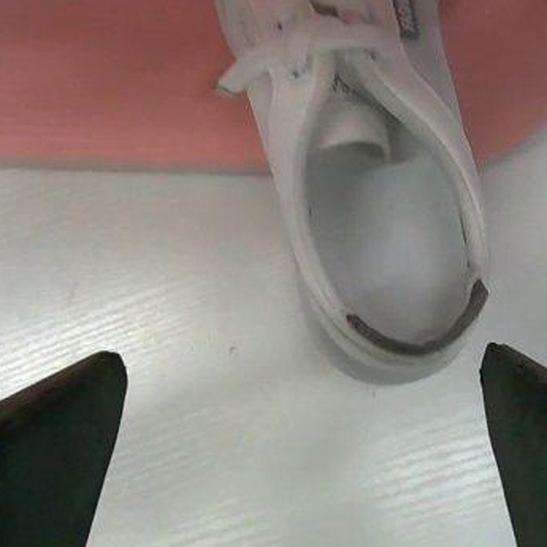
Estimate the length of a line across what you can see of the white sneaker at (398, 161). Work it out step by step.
Actual size: about 6.5 cm
Opposite edges: (278, 189), (469, 145)
Size in the image = sqrt((469 - 278)^2 + (189 - 145)^2) = 196 px
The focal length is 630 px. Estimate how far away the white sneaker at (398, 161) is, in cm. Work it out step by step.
Distance from the camera = focal length * actual size / size in the image = 630 * 6.5 / 196 = 20.9 cm
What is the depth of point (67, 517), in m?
0.116
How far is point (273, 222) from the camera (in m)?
0.297
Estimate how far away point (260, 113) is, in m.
0.210
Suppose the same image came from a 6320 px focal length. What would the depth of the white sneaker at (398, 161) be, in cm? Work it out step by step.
Distance from the camera = focal length * actual size / size in the image = 6320 * 6.5 / 196 = 209.6 cm
